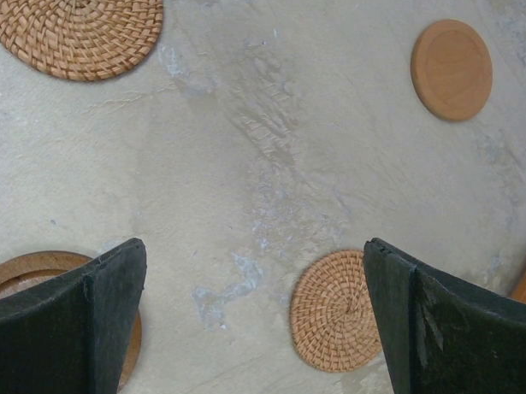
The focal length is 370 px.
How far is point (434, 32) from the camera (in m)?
0.322
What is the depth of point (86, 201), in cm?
24.0
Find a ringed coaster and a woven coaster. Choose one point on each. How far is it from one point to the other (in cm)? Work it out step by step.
Ringed coaster: pixel (452, 67), depth ≈ 33.0 cm
Woven coaster: pixel (81, 37), depth ≈ 23.3 cm
Gap across the image ≈ 28.6 cm
Depth gap = 33.0 − 23.3 = 9.7 cm
Total distance = √(gap across the image² + depth gap²) = √(28.6² + 9.7²) = 30.2 cm
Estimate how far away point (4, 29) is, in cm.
22.0
